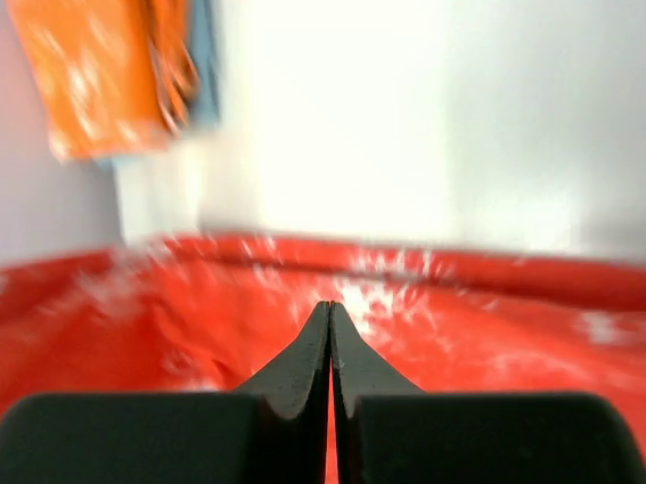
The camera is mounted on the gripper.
**Question:** How distant is the spot at pixel (359, 362) from the spot at pixel (547, 138) in mm? Answer in JSON.
**Answer:** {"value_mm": 169}

**Question:** What's the z-distance of the spot at pixel (343, 391) from the camera in mm? Answer in JSON.
**Answer:** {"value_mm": 77}

**Question:** The spot at pixel (198, 133) or the spot at pixel (547, 138), farther from camera? Answer in JSON.
**Answer:** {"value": "spot at pixel (198, 133)"}

**Question:** Which is nearer to the camera, would you say: the spot at pixel (41, 181) or the spot at pixel (359, 362)? Answer in JSON.
**Answer:** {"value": "spot at pixel (359, 362)"}

**Question:** Checking: how far is the spot at pixel (500, 375) from my camera right now in mm? Answer in JSON.
**Answer:** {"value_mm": 228}

**Question:** Tell me how far it is between the spot at pixel (198, 133) and the spot at pixel (343, 391). I need it in mm. Answer in JSON.
**Answer:** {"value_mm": 413}

**Question:** Please tell me the depth of the spot at pixel (627, 11) as seen from the camera. I need it in mm. Answer in JSON.
**Answer:** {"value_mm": 180}

**Question:** In the actual world, the spot at pixel (41, 181) is how far from the spot at pixel (627, 11) in mm? Answer in JSON.
**Answer:** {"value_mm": 684}

